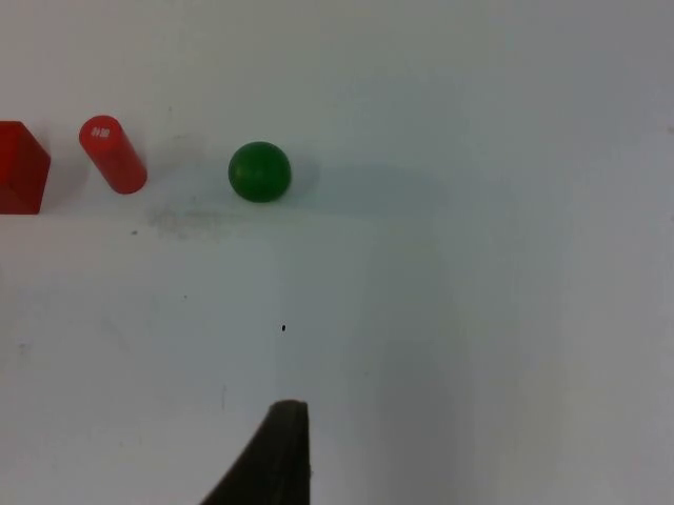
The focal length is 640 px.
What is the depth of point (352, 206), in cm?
47.5
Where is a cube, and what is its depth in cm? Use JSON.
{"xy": [18, 167], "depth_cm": 44.1}
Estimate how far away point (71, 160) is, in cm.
49.0
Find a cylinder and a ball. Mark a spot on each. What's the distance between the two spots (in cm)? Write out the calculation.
Cylinder: at (114, 157), depth ≈ 43.6 cm
Ball: at (258, 172), depth ≈ 44.4 cm
Difference in the image plane ≈ 9.6 cm
Depth difference = 44.4 - 43.6 = 0.8 cm
Total distance = √(difference in the image plane² + depth difference²) = √(9.6² + 0.8²) = 9.6 cm
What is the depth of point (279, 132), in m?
0.50
